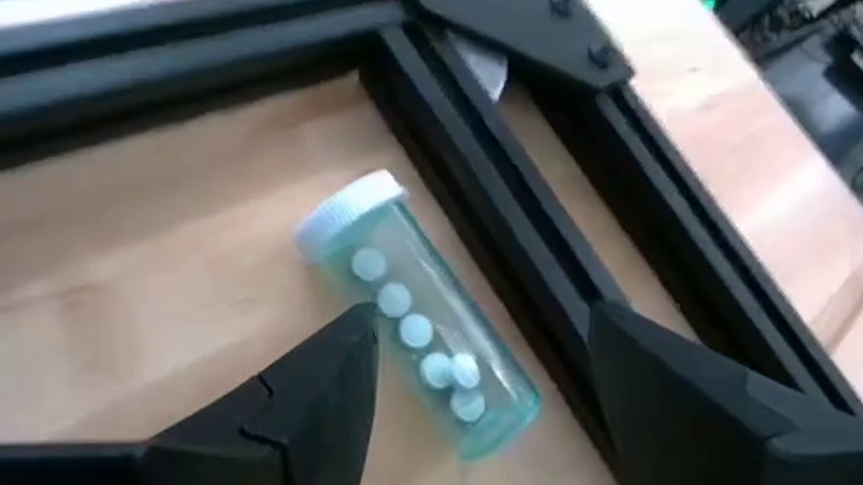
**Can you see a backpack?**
No.

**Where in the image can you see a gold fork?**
I can't tell, because I don't see any gold fork.

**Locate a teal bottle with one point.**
x=421, y=318

